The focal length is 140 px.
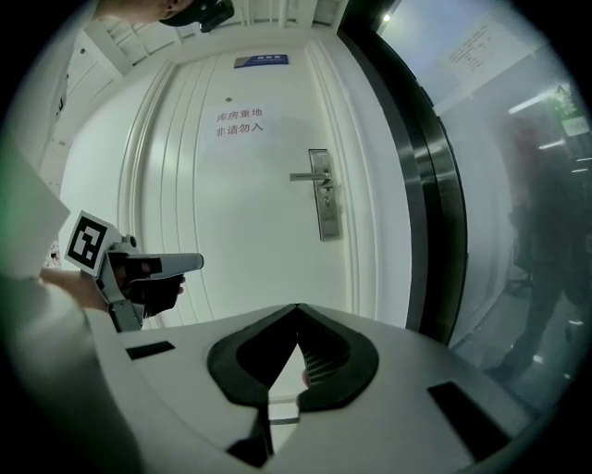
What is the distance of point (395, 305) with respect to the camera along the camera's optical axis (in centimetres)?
47.8

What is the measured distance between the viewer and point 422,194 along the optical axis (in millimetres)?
418

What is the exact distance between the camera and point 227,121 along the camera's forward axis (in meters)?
0.425

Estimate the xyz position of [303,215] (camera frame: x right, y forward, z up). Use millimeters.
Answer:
(22, 468, 68)

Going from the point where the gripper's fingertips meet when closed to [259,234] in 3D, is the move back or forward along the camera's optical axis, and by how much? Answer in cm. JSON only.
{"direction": "forward", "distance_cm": 34.6}

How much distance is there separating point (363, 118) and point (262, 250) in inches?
26.12

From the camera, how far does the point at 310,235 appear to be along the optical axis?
0.472m

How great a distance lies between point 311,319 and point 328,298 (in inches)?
17.35

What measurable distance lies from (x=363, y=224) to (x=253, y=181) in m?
0.399

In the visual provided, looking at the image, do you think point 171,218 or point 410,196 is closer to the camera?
point 171,218

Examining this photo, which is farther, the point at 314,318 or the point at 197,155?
the point at 197,155

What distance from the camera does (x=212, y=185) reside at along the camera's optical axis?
43.0 centimetres

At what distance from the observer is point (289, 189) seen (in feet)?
1.515

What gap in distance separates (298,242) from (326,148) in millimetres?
365

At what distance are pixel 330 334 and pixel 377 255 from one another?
1.493 feet

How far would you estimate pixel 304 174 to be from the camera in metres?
0.399

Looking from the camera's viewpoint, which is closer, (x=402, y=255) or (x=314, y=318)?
(x=314, y=318)

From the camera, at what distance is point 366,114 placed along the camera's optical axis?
453mm

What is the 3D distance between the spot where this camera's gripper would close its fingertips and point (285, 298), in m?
0.396

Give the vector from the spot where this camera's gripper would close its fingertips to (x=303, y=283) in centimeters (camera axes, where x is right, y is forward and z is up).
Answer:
(2.9, 36.3, -11.6)

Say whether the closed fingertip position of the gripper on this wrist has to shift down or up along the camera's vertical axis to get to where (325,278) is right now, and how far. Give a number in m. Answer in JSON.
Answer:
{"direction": "down", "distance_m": 0.100}

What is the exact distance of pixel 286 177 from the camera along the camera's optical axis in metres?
0.459

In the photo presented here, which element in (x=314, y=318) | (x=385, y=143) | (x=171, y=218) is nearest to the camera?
(x=314, y=318)

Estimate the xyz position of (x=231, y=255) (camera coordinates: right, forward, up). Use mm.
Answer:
(-222, 443, -70)

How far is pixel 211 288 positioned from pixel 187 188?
375 millimetres

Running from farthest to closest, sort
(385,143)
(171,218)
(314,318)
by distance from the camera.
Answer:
(385,143) → (171,218) → (314,318)

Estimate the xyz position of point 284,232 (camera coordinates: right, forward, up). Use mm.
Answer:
(-43, 462, 8)
